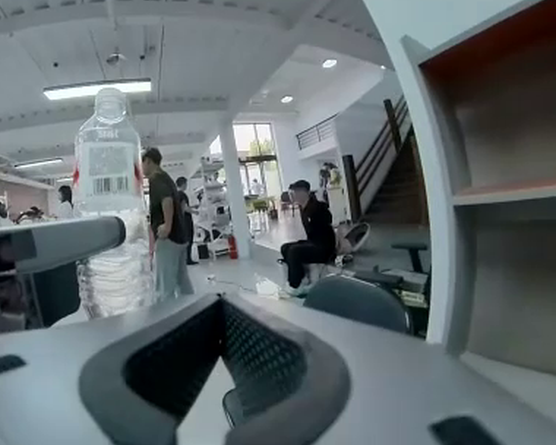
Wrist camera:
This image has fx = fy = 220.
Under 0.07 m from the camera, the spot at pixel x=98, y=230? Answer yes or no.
no

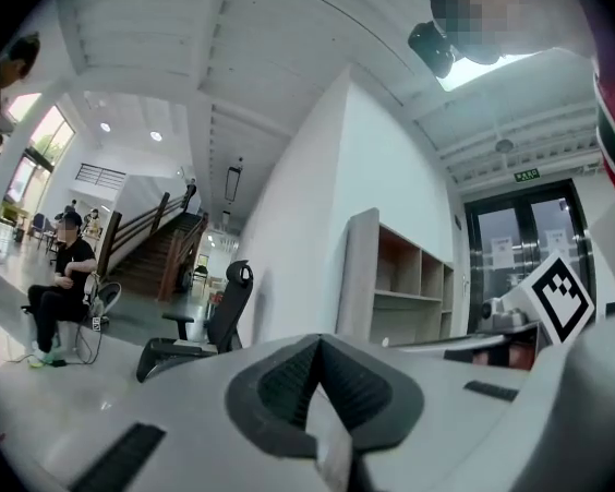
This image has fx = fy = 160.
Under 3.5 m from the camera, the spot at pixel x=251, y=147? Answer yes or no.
yes

